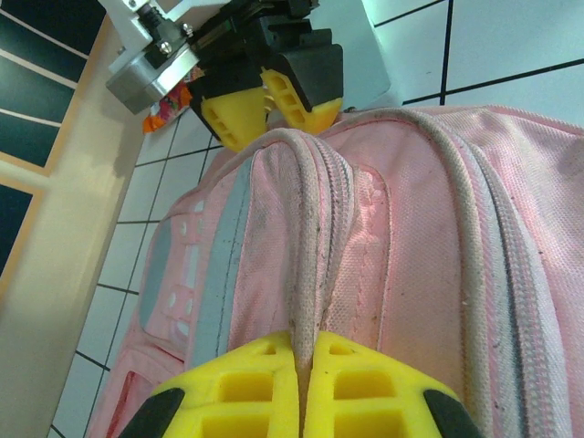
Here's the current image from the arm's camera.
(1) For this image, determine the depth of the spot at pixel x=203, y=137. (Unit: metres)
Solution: 0.494
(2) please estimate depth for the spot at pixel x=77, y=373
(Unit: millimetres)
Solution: 506
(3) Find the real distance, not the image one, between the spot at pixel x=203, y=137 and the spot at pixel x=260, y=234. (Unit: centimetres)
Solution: 41.6
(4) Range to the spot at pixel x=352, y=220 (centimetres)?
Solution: 9.6
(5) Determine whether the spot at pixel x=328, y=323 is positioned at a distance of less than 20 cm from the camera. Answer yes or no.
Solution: Yes.
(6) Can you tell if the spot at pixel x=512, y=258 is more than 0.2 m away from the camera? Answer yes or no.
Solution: No.
